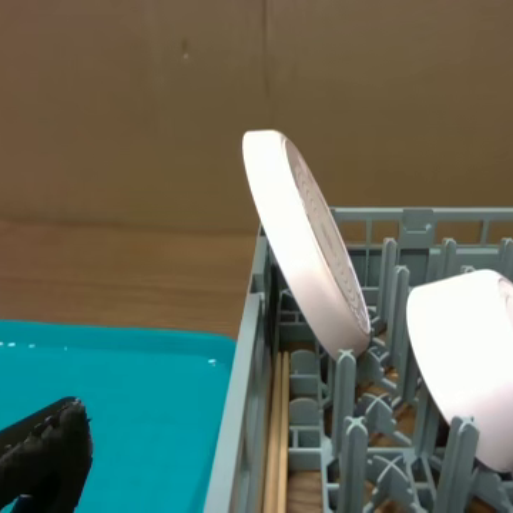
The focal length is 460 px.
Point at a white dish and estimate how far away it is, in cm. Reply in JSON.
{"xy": [298, 221], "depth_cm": 26.1}
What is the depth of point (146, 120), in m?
0.604
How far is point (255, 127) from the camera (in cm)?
58.8
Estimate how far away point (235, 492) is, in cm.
18.3
